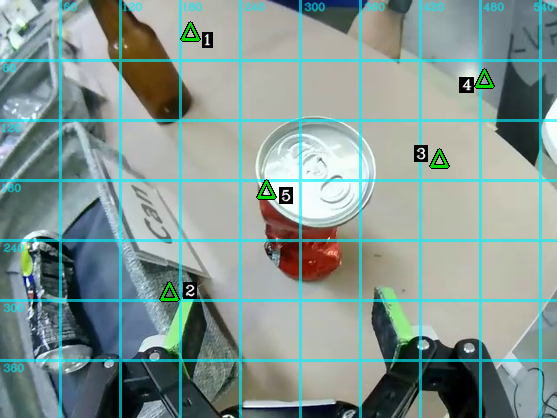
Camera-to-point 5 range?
Approximately 13.0 centimetres.
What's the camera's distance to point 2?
Approximately 18.8 centimetres.
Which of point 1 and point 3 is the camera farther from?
Point 1.
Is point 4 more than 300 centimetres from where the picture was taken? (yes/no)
No.
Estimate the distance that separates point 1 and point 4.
Approximately 148.7 centimetres.
